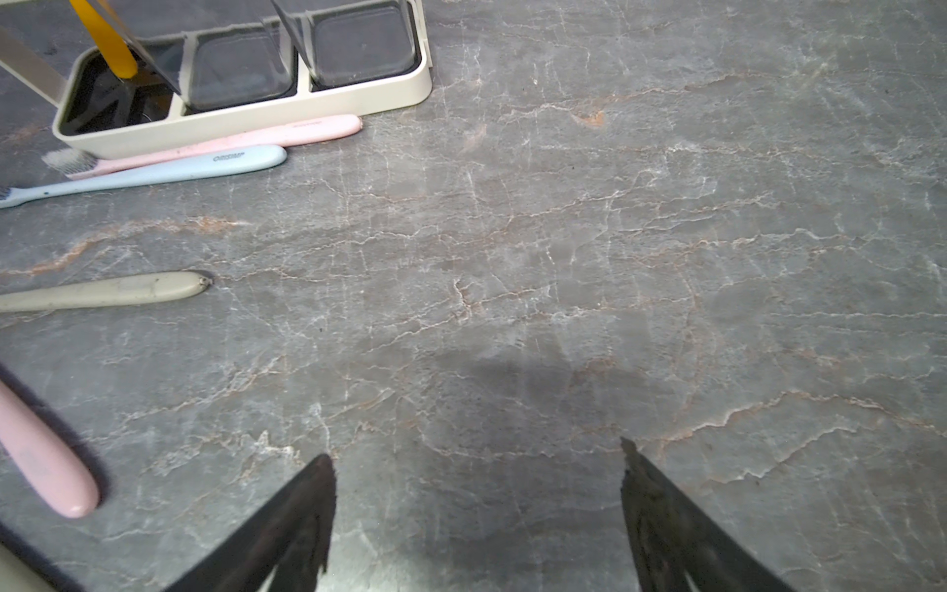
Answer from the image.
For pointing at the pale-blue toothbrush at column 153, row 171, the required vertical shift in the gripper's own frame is up.
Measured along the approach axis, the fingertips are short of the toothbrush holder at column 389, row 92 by 17.7 cm.
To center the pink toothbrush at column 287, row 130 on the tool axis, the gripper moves 12.0 cm left and 7.7 cm up.
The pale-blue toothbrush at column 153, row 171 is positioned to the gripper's left.
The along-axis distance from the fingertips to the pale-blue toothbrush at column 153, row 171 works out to 14.5 cm.
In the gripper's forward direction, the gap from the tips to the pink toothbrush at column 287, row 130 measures 16.4 cm.
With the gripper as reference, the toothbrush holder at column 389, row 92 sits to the left.
